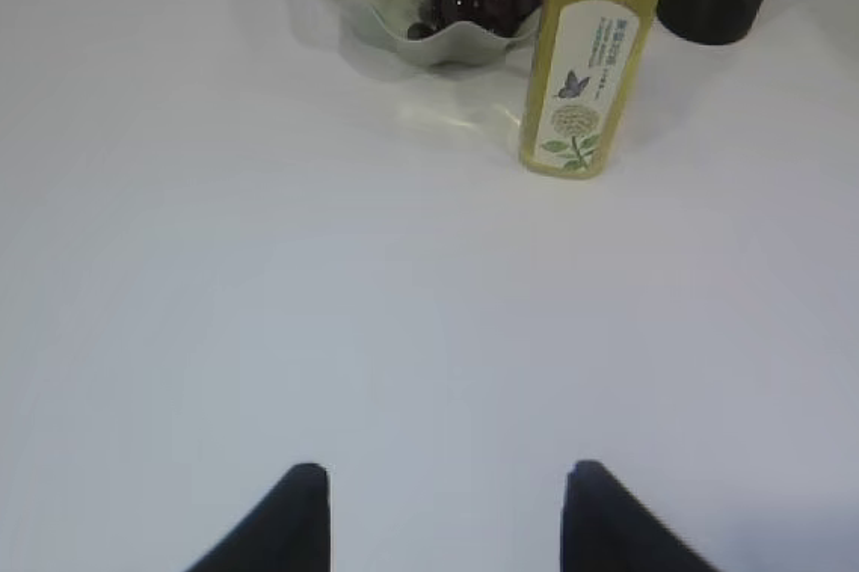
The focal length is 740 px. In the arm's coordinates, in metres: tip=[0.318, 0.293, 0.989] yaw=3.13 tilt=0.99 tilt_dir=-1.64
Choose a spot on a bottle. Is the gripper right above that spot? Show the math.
Bottle: at (595, 24)
Spot straight below the gripper: below the image
Error right in the image ≈ 0.085 m
Error up in the image ≈ 0.293 m
Image right, in the arm's axes = (cos(yaw), sin(yaw)) = (cos(3.13), sin(3.13)) = (-1.000, 0.012)
Image up, in the arm's axes = (-sin(yaw), cos(yaw)) = (-0.012, -1.000)
Move = error right × image right + error up × image up = 0.085 × (-1.000, 0.012) + 0.293 × (-0.012, -1.000) = (-0.089, -0.292) m
Target = tip + move = (0.318, 0.293) + (-0.089, -0.292) = (0.229, 0.001) m
Length of the move = √((-0.089)² + (-0.292)²) = 0.305 m
Lined up (within 0.02 m)? 0.305 ≥ 0.02, so no
